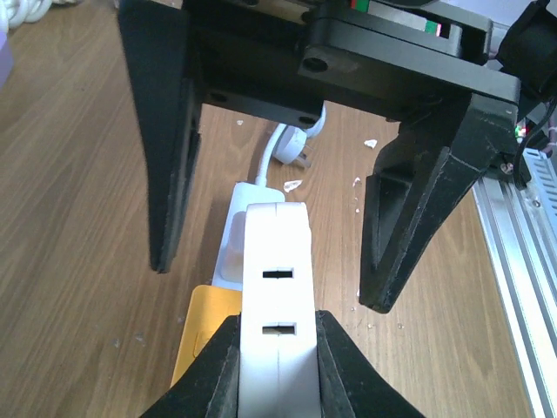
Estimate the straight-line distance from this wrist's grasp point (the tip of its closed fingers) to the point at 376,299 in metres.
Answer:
0.043

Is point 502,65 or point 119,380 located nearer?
point 119,380

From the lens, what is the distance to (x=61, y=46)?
1.184 feet

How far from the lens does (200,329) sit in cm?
16.2

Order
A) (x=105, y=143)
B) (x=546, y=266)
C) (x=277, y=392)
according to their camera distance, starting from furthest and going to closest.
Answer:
(x=546, y=266), (x=105, y=143), (x=277, y=392)

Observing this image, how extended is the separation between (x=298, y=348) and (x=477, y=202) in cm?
37.9

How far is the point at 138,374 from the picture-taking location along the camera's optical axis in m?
0.221

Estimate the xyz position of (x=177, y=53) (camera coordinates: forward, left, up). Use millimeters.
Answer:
(91, 27, 43)

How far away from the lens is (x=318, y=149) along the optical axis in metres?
0.364

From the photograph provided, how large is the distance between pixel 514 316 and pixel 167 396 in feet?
1.153

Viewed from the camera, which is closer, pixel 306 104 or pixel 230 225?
pixel 306 104

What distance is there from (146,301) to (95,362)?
0.048m

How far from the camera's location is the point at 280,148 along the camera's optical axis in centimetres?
32.6

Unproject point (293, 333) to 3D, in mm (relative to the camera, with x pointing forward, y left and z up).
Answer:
(73, -4, -26)

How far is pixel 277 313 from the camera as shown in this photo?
75 millimetres

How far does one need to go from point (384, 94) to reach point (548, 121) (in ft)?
1.696

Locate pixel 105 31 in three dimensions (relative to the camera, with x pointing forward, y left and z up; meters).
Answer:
(0.389, 0.197, 0.208)

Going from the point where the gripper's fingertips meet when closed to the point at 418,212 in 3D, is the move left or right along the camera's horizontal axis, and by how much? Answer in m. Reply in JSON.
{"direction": "right", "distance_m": 0.045}

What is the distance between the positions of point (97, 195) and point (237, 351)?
25.2 centimetres

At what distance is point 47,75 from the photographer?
33.6 cm

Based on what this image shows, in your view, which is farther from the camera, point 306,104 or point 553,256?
point 553,256

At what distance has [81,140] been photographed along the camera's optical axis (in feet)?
0.999

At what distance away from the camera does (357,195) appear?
343mm

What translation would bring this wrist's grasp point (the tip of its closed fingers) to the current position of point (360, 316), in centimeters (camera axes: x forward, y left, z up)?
(18.0, -6.7, -5.0)

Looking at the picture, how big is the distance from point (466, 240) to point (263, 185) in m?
0.214

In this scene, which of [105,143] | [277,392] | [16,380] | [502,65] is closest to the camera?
[277,392]

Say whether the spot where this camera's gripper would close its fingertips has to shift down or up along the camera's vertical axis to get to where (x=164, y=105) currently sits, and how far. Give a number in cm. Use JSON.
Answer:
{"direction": "up", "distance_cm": 6.4}
